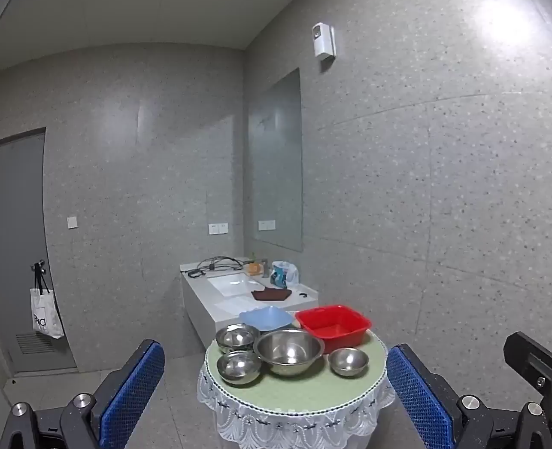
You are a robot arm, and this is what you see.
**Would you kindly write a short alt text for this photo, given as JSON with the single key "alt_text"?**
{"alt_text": "Metal bowls and plastic basins on a round table in a grey-walled washroom"}

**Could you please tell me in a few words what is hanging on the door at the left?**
A white bag

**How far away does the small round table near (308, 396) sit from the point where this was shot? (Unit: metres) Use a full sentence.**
The small round table near (308, 396) appears at a camera distance of 0.56 m.

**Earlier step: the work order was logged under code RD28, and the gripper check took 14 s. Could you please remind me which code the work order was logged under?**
The work order was logged under code RD28.

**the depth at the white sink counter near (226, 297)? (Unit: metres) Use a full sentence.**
The picture puts the white sink counter near (226, 297) at a depth of 1.50 m.

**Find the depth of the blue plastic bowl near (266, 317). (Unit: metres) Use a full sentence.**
The blue plastic bowl near (266, 317) appears at a camera distance of 0.97 m.

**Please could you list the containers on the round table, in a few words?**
Four steel bowls, a red basin, a light blue basin

